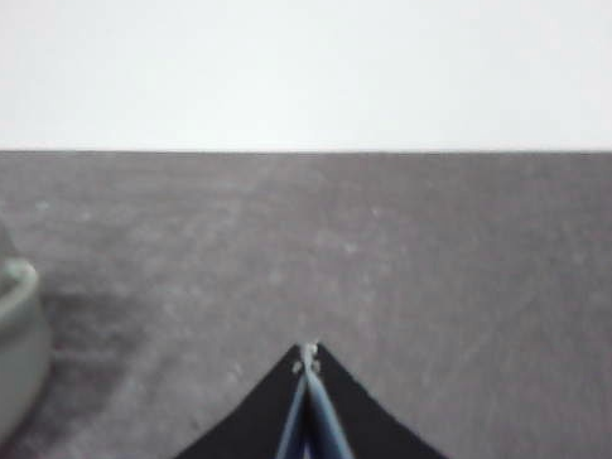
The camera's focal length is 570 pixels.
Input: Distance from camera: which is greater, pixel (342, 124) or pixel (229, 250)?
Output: pixel (342, 124)
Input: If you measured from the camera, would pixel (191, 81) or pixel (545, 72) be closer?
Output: pixel (545, 72)
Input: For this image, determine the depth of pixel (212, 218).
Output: 649 mm
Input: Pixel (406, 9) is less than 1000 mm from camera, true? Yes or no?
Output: yes
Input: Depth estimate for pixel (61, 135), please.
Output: 906 mm
